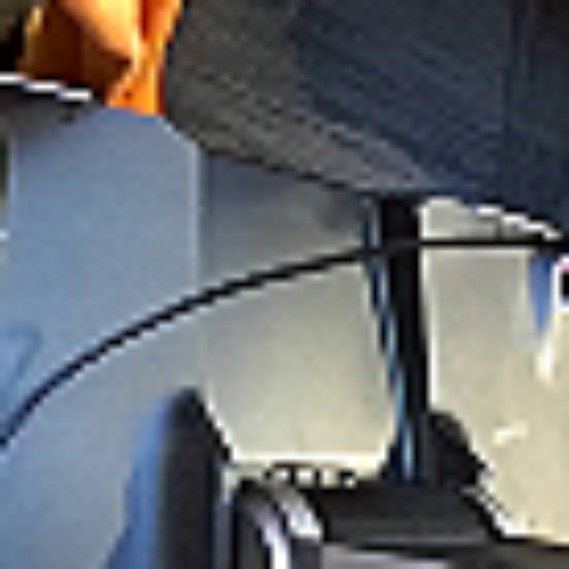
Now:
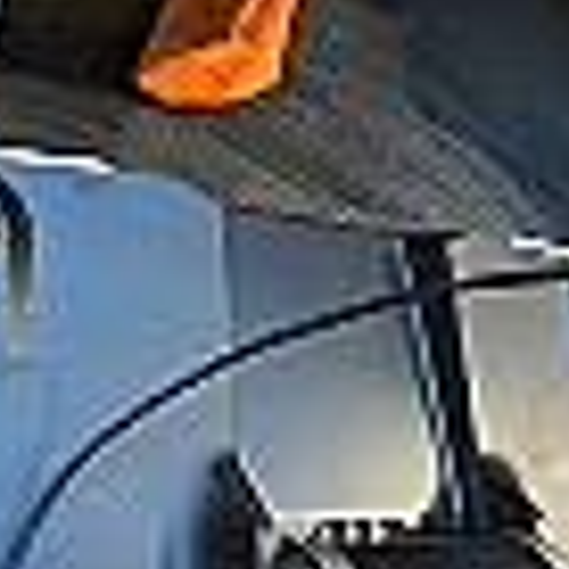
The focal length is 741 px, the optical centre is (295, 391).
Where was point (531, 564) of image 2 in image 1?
[474, 515]
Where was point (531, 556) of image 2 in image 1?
[474, 507]
